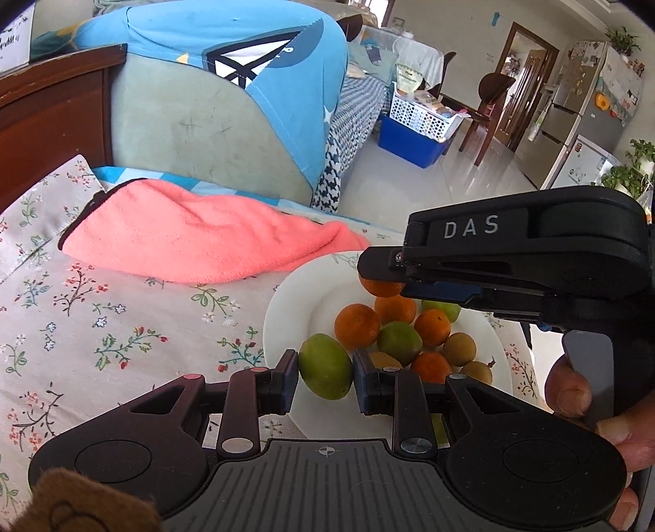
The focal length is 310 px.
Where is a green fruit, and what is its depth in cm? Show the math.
Pixel: (399, 340)
Opposite edges: (381, 328), (418, 353)
Apparent span = √((418 - 381)² + (353 - 328)²) = 45 px
Actual span ≈ 3.1 cm
Depth = focal length · actual span / apparent span = 310 · 3.1 / 45 = 21.4 cm
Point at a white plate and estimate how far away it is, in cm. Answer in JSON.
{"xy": [306, 305], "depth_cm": 22.5}
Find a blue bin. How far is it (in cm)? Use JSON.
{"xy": [399, 139], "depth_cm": 154.2}
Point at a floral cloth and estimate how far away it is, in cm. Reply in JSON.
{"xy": [89, 339], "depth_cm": 16.4}
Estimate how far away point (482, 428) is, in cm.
6.2
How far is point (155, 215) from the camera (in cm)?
23.3
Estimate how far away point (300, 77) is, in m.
0.27
